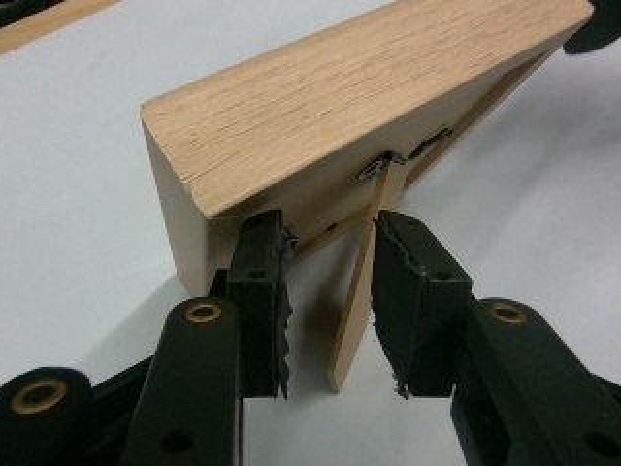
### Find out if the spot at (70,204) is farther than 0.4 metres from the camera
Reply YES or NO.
NO.

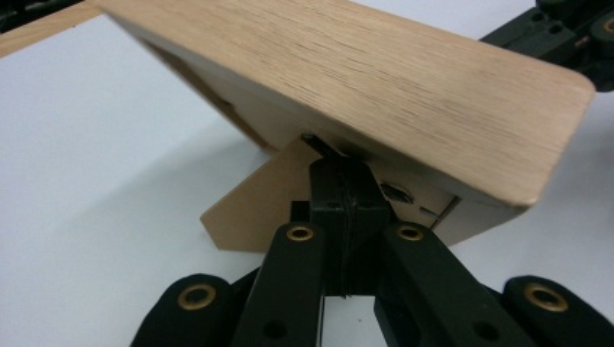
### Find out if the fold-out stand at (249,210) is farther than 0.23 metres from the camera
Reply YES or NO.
NO.

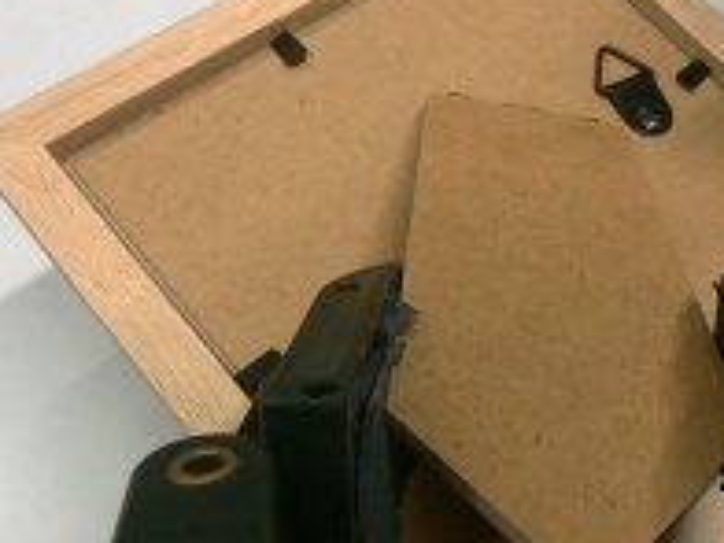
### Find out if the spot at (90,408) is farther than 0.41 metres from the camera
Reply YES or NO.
NO.

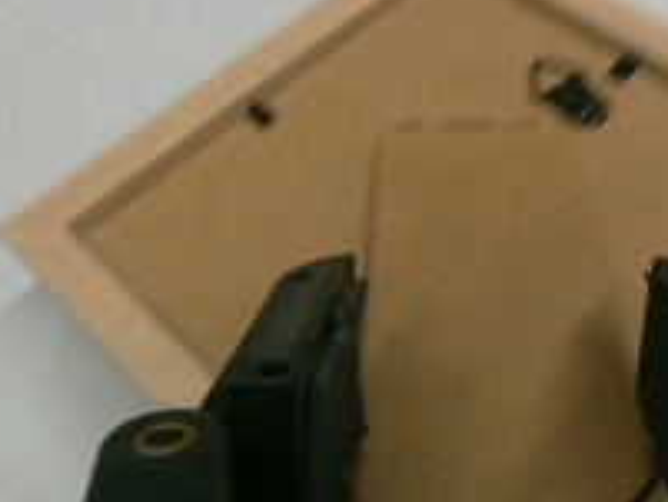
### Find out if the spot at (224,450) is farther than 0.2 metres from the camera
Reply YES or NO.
NO.

